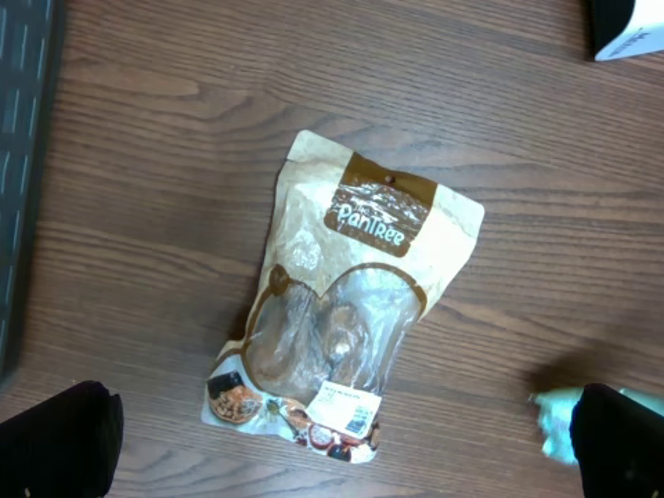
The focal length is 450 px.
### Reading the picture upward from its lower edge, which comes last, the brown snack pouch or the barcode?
the brown snack pouch

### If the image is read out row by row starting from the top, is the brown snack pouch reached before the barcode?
yes

